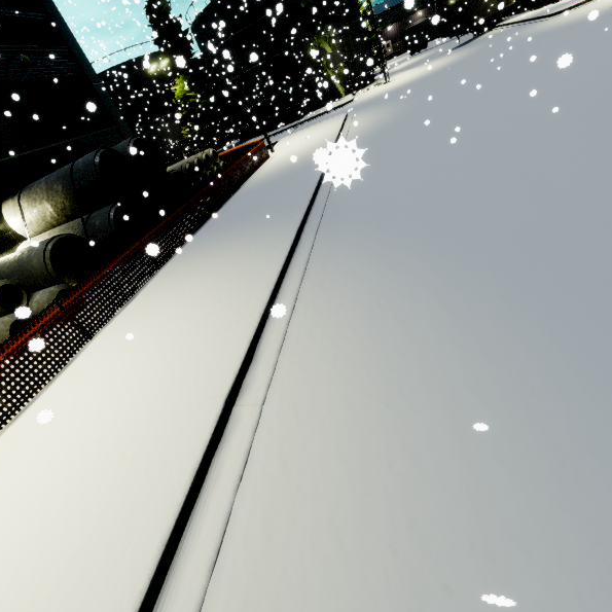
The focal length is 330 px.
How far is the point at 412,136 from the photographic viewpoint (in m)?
12.1

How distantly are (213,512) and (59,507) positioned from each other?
1.95 m

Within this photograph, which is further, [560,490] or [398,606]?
[560,490]

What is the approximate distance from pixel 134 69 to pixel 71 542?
4857cm

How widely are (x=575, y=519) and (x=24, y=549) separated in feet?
16.1

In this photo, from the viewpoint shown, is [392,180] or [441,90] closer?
[392,180]

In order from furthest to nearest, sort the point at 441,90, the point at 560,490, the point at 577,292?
the point at 441,90
the point at 577,292
the point at 560,490

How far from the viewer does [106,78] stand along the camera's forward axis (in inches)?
1447

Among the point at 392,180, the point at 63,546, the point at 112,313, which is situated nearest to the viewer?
the point at 63,546

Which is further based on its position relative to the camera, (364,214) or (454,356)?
(364,214)

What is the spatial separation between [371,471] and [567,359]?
212 centimetres

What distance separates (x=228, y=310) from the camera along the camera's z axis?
589 centimetres

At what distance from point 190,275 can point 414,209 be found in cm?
544

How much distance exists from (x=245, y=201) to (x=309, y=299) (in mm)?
8303

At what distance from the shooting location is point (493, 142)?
28.0 feet

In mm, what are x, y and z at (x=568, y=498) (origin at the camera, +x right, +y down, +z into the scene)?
(1835, 1346, 2364)

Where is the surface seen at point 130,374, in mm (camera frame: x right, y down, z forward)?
(-2899, 1129, 5354)

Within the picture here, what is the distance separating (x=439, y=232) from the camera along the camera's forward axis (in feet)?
19.3

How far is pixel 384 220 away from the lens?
718 cm

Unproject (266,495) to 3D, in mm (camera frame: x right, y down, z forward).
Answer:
(-378, 1809, 3158)

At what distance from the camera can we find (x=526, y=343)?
3.48 m

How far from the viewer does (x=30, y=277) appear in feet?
33.4

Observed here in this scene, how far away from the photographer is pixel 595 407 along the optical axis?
2.76 meters
